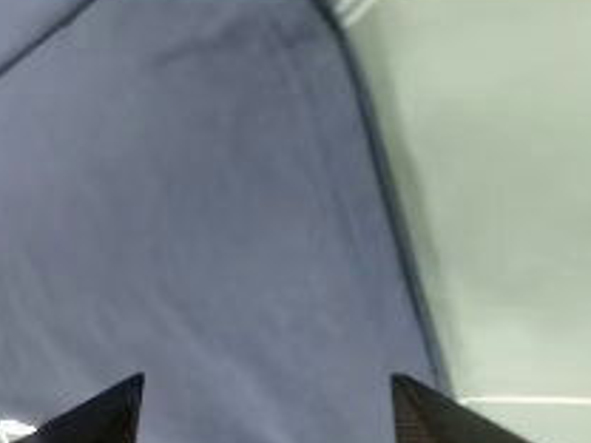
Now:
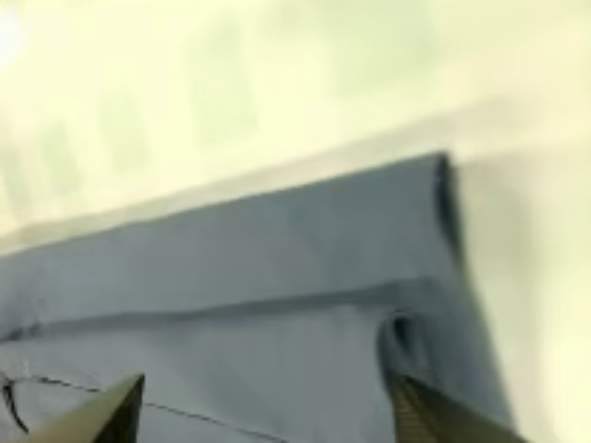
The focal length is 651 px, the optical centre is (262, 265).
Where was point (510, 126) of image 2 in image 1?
out of view
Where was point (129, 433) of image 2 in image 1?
on the gripper
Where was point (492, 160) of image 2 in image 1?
out of view
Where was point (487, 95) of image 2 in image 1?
out of view
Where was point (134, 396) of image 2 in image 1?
on the gripper
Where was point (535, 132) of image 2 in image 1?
out of view
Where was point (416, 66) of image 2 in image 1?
out of view
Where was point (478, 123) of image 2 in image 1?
out of view
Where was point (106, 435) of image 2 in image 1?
on the gripper
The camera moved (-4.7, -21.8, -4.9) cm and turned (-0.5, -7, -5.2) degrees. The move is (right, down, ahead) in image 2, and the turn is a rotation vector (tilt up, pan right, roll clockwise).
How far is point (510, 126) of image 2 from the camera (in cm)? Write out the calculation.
In image 1: out of view, so can't triangulate
Estimated depth ≈ 18.8 cm
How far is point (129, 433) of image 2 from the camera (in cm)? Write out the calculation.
In image 1: it moves with the camera, so can't triangulate
Estimated depth ≈ 17.8 cm
